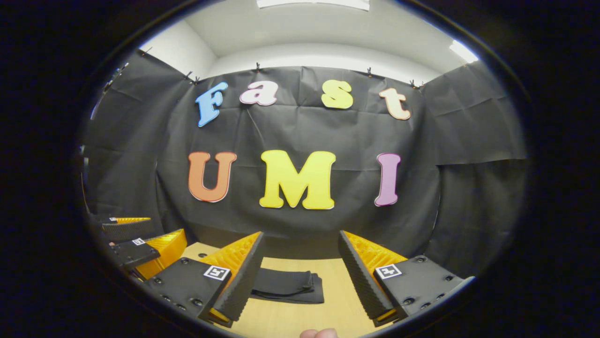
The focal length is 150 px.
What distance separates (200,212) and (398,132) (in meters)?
1.190

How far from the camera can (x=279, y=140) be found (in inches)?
27.29

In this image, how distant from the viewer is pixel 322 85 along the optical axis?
0.712m

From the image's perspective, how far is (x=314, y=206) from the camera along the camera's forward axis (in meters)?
0.666

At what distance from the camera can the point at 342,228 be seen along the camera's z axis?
2.141ft

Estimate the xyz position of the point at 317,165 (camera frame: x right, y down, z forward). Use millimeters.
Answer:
(75, -38, 684)

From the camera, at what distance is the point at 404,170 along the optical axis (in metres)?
0.695

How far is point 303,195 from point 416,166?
2.222 ft

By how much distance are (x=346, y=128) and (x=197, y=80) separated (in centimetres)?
104.0

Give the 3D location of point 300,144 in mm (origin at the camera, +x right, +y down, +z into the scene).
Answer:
(-4, -147, 689)

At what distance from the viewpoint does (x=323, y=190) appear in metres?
0.674

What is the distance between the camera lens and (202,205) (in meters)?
0.644

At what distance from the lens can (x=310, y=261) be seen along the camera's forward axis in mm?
629

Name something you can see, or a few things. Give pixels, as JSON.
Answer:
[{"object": "jeans", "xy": [288, 286]}]

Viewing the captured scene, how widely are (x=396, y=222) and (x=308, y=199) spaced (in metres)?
0.508
